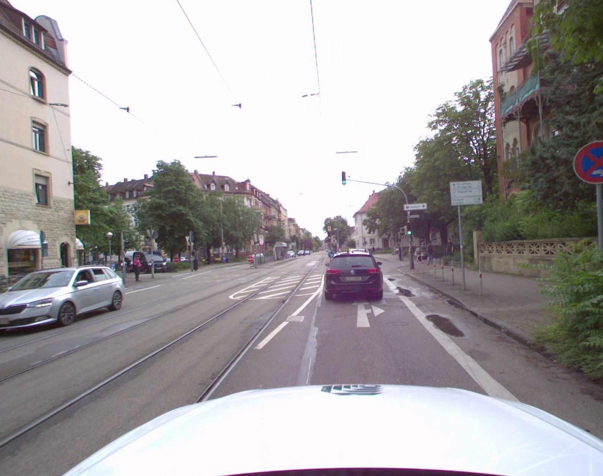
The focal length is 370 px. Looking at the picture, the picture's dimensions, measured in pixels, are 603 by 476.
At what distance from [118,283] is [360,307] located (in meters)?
7.88

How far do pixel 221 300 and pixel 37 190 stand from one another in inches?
817

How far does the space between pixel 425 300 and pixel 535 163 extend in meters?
4.85

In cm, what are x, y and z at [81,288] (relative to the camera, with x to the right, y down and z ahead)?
(-574, 133, 1056)

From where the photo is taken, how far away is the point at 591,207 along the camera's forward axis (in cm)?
1180

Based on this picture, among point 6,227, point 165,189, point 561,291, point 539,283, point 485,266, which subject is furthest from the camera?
point 165,189

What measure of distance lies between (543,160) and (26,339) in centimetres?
1246

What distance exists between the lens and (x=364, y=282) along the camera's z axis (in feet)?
32.8

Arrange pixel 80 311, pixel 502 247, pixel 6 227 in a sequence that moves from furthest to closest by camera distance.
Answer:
1. pixel 6 227
2. pixel 502 247
3. pixel 80 311

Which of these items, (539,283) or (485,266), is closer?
(539,283)

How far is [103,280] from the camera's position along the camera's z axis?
11.8 meters

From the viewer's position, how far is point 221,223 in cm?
5778

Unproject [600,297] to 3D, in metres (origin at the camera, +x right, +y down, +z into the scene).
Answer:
(3.50, 0.69, 3.84)

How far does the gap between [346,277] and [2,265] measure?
72.3 ft

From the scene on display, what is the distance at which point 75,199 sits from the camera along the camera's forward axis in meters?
34.4

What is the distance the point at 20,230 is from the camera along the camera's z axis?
24.4 metres

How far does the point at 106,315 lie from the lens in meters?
10.9

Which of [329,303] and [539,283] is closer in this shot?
[539,283]

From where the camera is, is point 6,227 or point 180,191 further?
point 180,191

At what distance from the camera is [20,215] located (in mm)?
24444

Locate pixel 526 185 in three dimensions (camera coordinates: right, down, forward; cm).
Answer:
(706, -160, 1064)

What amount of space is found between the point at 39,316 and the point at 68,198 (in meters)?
22.3

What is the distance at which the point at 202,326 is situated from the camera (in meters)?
7.95
